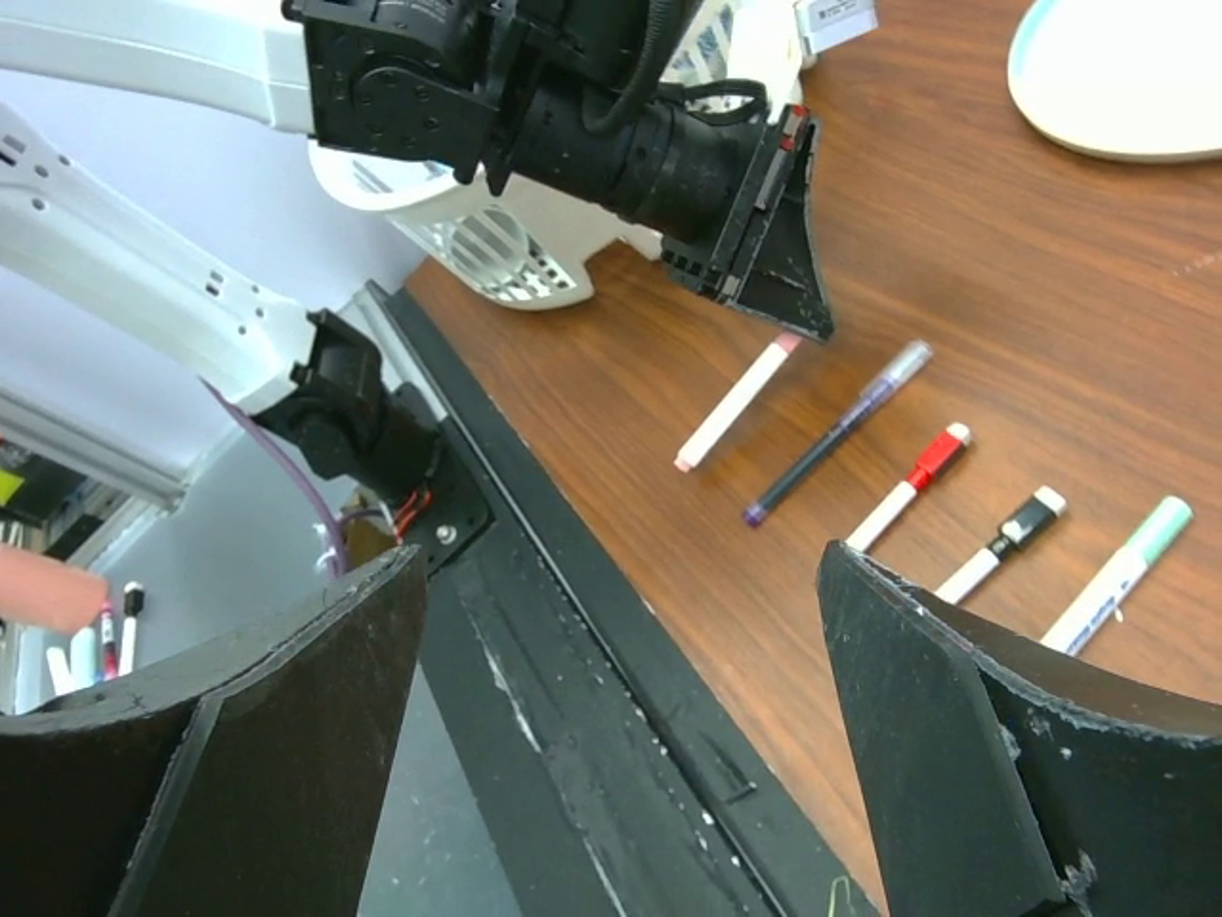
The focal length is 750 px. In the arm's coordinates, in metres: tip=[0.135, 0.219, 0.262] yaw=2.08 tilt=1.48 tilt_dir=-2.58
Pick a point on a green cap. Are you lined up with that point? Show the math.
Green cap: at (1165, 524)
Spot straight below the gripper: (910, 782)
Gap right in the image ≈ 0.128 m
Gap up in the image ≈ 0.089 m
Image right, in the arm's axes = (cos(yaw), sin(yaw)) = (cos(2.08), sin(2.08)) = (-0.487, 0.873)
Image up, in the arm's axes = (-sin(yaw), cos(yaw)) = (-0.873, -0.487)
Move = gap right × image right + gap up × image up = 0.128 × (-0.487, 0.873) + 0.089 × (-0.873, -0.487) = (-0.140, 0.068) m
Target = tip + move = (0.135, 0.219) + (-0.140, 0.068) = (-0.005, 0.287) m
Length of the move = √((-0.140)² + 0.068²) = 0.156 m
Lined up (within 0.02 m)? 0.156 ≥ 0.02, so no
